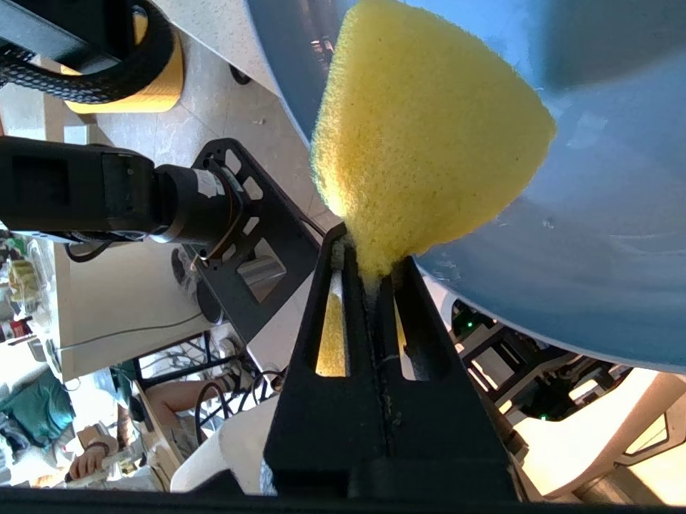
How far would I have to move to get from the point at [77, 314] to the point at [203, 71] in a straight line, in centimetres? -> 114.8
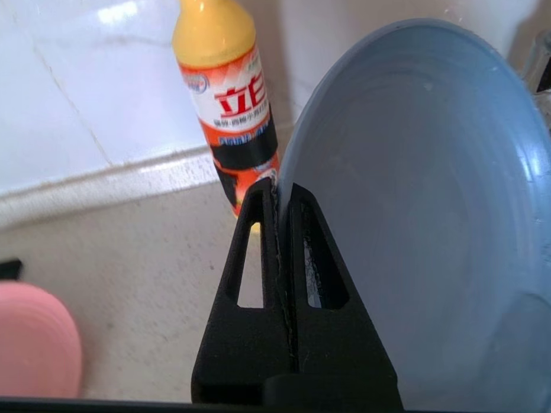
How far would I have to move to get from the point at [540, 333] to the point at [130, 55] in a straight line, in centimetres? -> 34.5
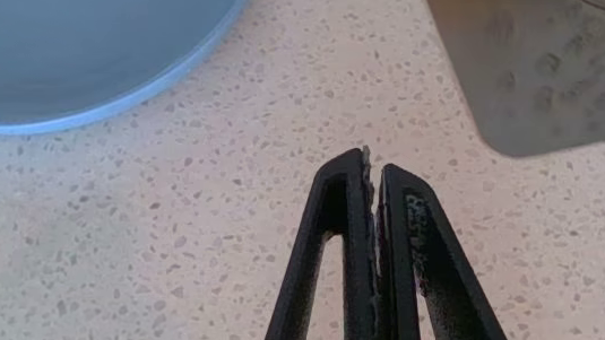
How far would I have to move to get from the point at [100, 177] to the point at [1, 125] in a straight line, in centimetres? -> 4.3
